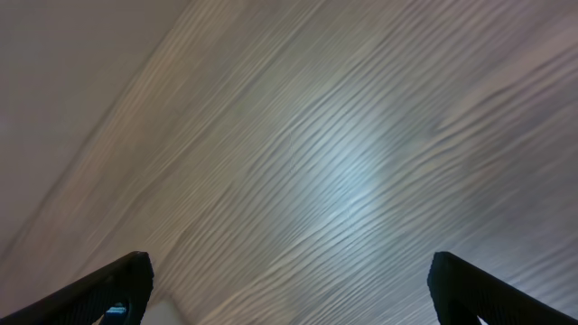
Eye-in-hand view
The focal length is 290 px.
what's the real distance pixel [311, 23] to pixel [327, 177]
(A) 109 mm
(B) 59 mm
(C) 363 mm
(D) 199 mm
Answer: D
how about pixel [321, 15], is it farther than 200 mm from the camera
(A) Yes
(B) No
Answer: A
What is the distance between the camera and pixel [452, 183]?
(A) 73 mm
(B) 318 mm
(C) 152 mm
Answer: B
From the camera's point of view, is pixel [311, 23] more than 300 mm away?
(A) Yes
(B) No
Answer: A
